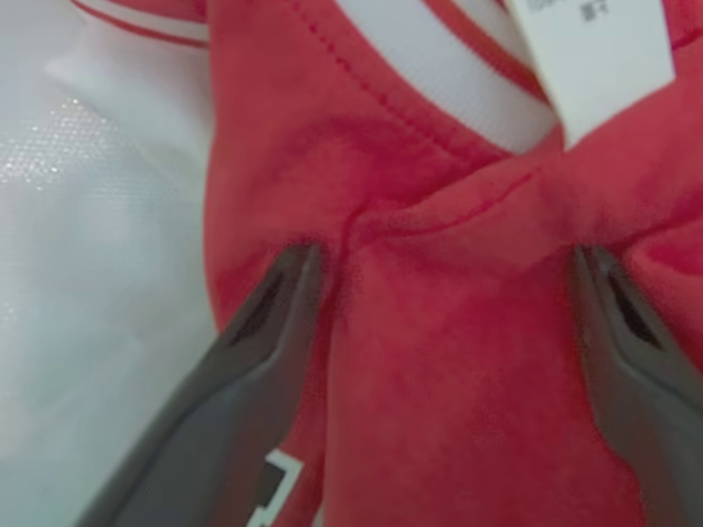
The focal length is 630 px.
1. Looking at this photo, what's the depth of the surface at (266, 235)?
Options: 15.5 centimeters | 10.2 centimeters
10.2 centimeters
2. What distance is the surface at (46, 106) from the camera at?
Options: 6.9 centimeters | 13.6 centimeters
13.6 centimeters
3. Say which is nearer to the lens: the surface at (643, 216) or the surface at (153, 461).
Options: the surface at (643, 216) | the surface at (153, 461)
the surface at (153, 461)
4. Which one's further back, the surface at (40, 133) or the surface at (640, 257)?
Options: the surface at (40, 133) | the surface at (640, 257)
the surface at (40, 133)
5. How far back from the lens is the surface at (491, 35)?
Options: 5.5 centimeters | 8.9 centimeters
8.9 centimeters
